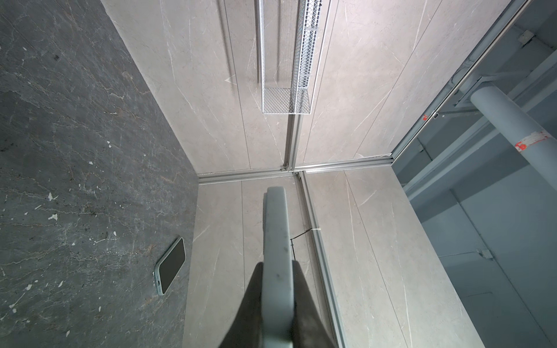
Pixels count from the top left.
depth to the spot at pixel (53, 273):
241 millimetres
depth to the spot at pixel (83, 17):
319 millimetres
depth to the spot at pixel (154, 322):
439 millimetres
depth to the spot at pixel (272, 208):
98 millimetres
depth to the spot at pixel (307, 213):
834 millimetres
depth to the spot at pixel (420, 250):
776 millimetres
